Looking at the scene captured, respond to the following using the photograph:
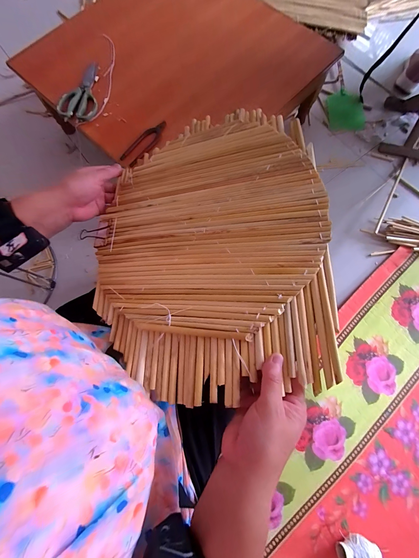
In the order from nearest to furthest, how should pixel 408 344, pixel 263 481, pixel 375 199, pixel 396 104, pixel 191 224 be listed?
pixel 263 481, pixel 191 224, pixel 408 344, pixel 375 199, pixel 396 104

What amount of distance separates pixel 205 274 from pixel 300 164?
0.617 feet

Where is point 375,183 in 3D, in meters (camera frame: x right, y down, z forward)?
(0.573, -0.332, 0.812)

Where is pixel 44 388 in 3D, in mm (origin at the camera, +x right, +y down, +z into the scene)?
(-123, 82, 175)

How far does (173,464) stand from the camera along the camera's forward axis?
26.6 cm

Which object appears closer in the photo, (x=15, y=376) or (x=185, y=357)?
(x=15, y=376)

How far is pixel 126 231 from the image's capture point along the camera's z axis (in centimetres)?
38.2

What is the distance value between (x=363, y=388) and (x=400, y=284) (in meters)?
0.337

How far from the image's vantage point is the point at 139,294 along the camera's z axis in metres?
0.331

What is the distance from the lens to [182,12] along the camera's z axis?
28.40 inches

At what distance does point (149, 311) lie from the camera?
1.031 ft

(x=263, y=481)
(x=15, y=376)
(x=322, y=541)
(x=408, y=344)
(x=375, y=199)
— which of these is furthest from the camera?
(x=375, y=199)

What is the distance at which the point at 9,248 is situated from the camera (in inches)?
12.47

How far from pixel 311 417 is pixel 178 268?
21.67 inches

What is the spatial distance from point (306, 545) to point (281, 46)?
1311 mm

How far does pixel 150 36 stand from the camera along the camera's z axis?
70.3cm

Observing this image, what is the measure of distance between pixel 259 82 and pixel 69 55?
0.595 metres

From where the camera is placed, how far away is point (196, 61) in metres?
0.663

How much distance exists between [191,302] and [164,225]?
0.438 feet

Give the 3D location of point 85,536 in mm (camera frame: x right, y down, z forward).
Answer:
(-78, 162, 148)

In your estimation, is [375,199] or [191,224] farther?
[375,199]

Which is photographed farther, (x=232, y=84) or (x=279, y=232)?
(x=232, y=84)

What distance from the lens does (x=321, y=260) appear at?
26.6cm
